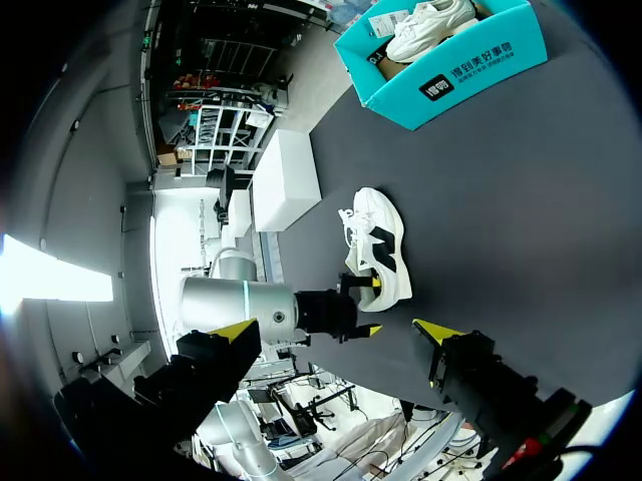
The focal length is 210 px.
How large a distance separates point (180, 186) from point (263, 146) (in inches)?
90.02

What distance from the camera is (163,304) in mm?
3287

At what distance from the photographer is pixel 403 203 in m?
0.456

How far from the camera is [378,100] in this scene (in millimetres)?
305

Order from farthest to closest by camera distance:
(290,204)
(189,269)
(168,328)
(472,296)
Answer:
(168,328) → (189,269) → (290,204) → (472,296)

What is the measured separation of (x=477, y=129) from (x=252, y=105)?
357.2 centimetres

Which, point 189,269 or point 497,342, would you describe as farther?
point 189,269

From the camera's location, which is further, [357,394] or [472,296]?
[357,394]

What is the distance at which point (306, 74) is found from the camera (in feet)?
7.390

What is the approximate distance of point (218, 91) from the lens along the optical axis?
7.421ft

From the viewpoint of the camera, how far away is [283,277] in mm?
1079

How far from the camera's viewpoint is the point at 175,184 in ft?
12.273

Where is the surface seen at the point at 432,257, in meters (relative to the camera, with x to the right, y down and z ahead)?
(0.201, 0.022, 0.406)

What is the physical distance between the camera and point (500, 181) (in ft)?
0.898

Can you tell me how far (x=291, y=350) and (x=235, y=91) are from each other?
362.4 cm

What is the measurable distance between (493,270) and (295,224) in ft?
2.556

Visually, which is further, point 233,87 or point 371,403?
point 233,87

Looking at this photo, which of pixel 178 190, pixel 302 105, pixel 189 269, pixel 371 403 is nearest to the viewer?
pixel 189 269

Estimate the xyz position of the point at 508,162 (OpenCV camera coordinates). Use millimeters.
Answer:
(299, -146, 253)

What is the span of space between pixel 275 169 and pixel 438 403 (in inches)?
34.95

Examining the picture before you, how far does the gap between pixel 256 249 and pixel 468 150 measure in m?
1.489

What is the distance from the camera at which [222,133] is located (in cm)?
348.8

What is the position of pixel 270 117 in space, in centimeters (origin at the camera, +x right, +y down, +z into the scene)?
(-114.0, -223.7, 303.0)
